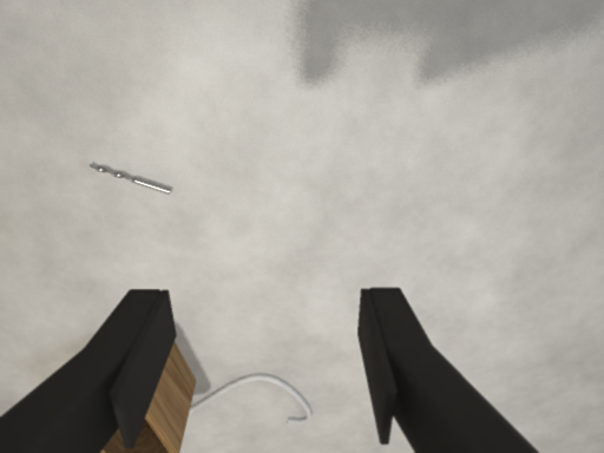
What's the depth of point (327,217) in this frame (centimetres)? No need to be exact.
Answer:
The camera is 30 centimeters from point (327,217).
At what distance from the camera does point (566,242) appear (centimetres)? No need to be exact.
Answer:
About 32 centimeters from the camera.
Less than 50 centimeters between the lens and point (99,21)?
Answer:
yes
